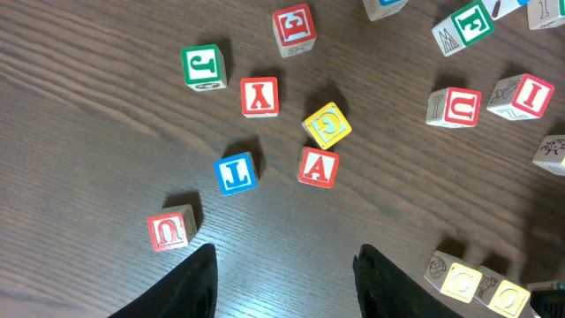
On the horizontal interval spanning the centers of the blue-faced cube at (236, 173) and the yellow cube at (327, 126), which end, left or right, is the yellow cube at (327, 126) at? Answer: Right
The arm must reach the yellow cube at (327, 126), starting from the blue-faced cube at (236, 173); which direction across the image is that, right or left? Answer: Right
